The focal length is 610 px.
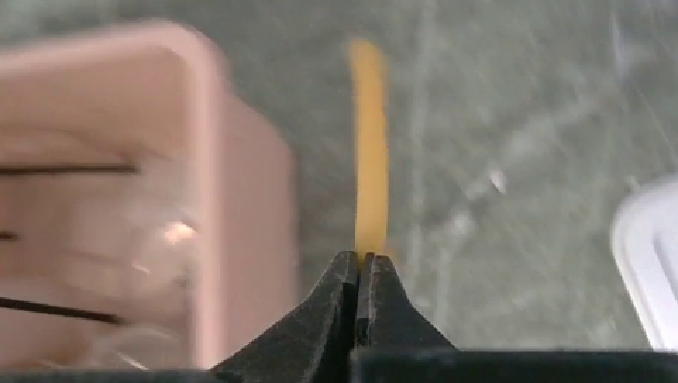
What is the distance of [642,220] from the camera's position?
32.3cm

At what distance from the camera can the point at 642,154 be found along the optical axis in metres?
0.338

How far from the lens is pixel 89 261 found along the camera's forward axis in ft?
1.477

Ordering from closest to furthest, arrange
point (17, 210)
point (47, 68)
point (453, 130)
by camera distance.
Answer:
1. point (47, 68)
2. point (453, 130)
3. point (17, 210)

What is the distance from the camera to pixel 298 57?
419 mm

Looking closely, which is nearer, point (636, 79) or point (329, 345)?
point (329, 345)

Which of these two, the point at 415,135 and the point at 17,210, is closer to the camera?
the point at 415,135

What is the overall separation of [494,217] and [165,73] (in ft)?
0.656

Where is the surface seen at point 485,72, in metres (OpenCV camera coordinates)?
(0.091, -0.074, 0.375)

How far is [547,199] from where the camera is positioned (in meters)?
0.353

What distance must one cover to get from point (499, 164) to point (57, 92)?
0.249 metres

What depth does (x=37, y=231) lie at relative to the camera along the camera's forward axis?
470mm

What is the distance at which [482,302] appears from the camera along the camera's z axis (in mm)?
358

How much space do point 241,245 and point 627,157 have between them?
0.731 ft

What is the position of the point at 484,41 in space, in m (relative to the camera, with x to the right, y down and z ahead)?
(0.091, -0.094, 0.377)

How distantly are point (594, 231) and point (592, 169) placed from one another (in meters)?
0.036

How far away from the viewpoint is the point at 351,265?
0.134 meters

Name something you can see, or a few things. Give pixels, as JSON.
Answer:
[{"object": "amber tubing", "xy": [370, 141]}]
